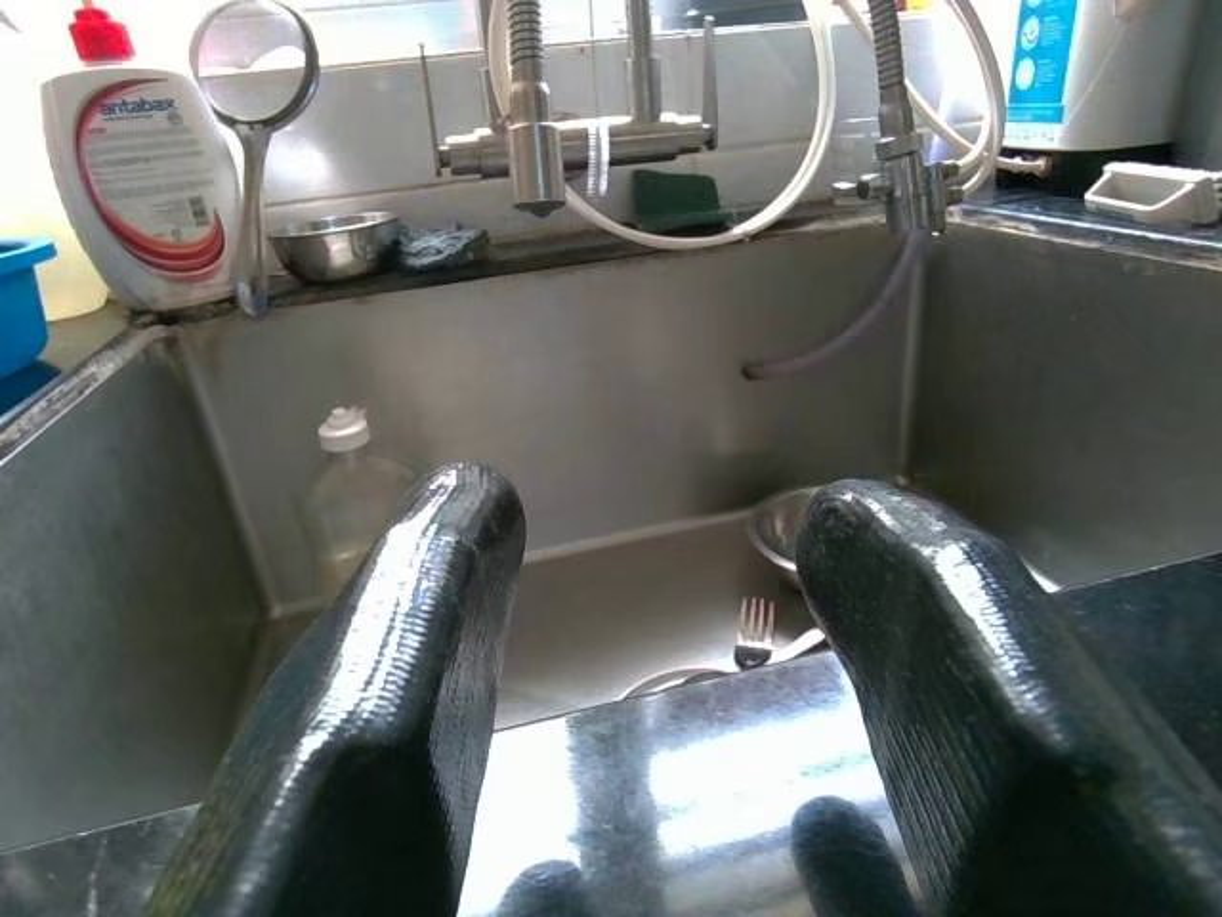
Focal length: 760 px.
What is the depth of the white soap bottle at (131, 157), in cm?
41.6
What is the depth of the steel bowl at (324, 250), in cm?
47.2
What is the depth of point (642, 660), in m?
0.48
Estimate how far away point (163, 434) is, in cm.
42.3
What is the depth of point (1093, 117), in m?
0.49
